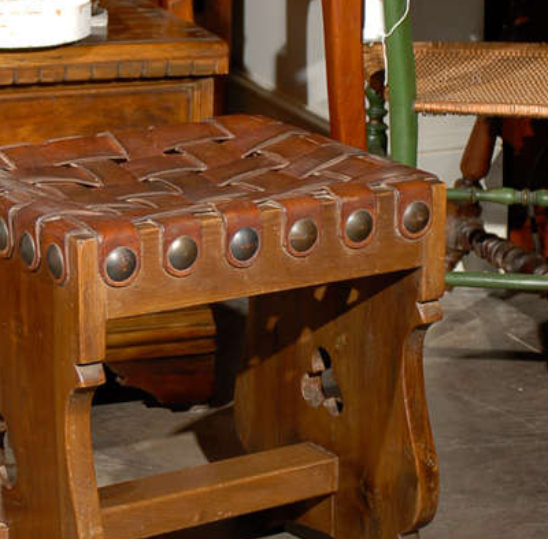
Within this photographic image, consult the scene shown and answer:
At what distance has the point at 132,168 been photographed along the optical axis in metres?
2.10

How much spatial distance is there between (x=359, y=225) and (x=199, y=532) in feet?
2.03

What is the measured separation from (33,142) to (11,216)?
506 millimetres

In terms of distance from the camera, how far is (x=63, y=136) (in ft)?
8.42

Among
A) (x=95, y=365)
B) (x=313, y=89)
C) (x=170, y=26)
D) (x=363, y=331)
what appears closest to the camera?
(x=95, y=365)

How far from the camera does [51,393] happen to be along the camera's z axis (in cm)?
189

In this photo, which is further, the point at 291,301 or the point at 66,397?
the point at 291,301

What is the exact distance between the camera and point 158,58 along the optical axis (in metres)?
2.55

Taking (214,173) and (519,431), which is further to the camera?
(519,431)

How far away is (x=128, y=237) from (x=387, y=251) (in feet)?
1.18

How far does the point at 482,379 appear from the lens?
2.94 metres

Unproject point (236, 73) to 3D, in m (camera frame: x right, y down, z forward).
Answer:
(-0.09, -0.48, 4.18)

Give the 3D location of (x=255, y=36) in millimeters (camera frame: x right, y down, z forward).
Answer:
(-45, -560, 4099)

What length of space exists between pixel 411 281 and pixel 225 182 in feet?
0.86

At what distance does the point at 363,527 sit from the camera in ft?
7.37

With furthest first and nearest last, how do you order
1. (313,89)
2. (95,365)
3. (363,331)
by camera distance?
1. (313,89)
2. (363,331)
3. (95,365)

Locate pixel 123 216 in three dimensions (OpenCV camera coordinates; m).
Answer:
(-0.17, -0.06, 1.87)

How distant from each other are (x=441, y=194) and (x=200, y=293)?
0.34m

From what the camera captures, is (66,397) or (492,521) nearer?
(66,397)

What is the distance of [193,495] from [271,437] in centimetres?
33

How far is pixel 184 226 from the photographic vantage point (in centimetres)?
187

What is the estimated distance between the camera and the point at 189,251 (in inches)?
74.2

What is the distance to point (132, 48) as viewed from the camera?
2.54 metres
